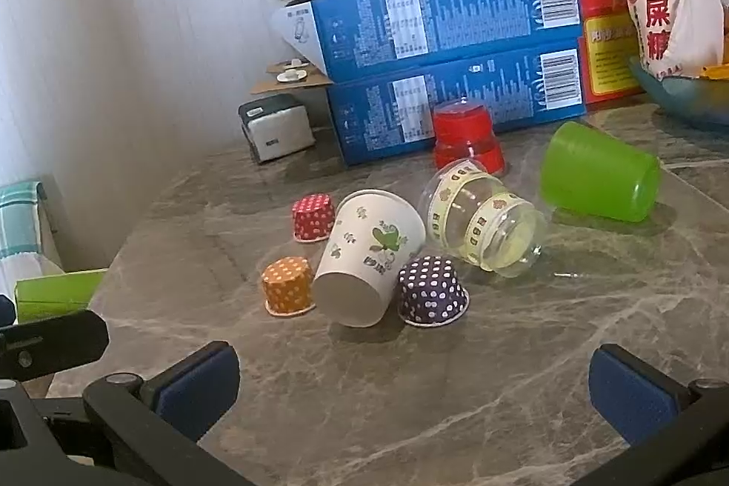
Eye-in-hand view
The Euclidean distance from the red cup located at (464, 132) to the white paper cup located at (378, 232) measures 21 cm.
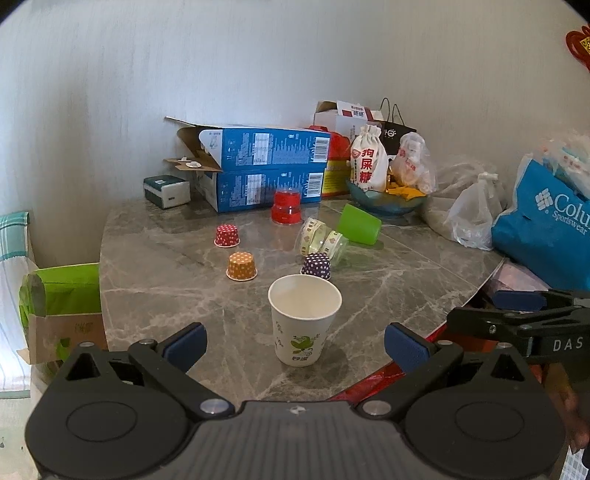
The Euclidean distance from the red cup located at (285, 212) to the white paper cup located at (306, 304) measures 35 cm.
